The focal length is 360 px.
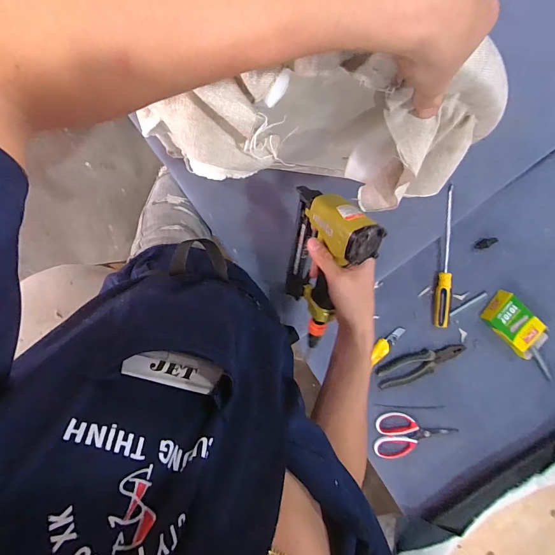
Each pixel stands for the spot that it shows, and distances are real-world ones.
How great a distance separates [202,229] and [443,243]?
484 mm

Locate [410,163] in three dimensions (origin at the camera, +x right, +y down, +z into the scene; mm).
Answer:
(128, -110, 341)

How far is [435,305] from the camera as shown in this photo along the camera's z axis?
2.457 ft

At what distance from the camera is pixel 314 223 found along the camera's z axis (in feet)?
1.432

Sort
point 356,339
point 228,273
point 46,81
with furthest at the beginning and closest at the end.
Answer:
point 228,273 → point 356,339 → point 46,81

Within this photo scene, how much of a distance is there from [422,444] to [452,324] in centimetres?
28.8

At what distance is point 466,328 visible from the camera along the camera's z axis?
0.778m

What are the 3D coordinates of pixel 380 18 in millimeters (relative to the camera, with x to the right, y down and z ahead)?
(53, -133, 183)

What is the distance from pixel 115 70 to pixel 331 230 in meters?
0.279

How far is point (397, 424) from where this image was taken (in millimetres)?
795

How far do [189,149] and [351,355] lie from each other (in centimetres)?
30.2

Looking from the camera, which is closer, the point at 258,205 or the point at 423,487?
the point at 258,205

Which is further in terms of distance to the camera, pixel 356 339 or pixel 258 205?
pixel 258 205

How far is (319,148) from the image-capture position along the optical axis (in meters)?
0.511

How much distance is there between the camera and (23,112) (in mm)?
170

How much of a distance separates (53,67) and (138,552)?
21.0cm

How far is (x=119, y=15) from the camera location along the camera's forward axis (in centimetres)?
15.8

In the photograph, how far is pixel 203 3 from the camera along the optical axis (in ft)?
0.543

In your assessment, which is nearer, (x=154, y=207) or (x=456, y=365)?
(x=154, y=207)

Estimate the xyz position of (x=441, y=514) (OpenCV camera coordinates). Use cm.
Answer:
(38.2, 55.2, 82.8)

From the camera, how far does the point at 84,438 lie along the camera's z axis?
160 millimetres

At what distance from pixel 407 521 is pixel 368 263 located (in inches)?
29.11

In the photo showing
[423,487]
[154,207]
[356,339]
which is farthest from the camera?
[423,487]
